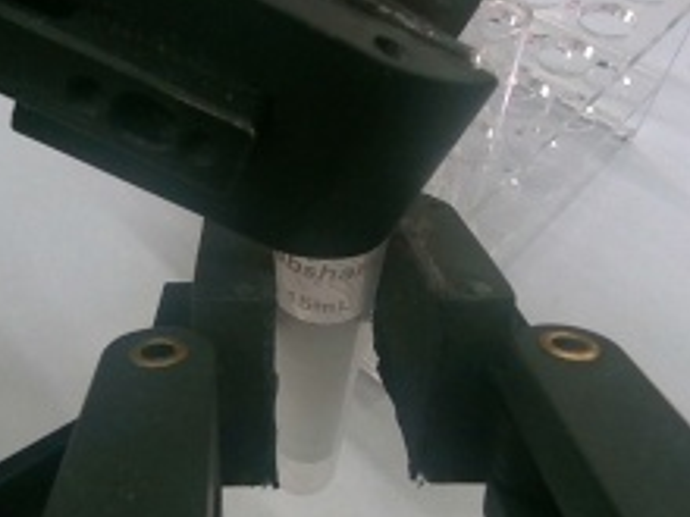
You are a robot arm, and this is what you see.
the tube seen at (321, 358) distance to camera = 10.3 centimetres.
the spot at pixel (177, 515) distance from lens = 5.0 centimetres.
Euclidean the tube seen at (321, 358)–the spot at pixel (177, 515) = 5.3 centimetres.
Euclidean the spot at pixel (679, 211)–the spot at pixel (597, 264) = 4.4 centimetres.
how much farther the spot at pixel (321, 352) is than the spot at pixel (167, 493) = 4.9 centimetres.
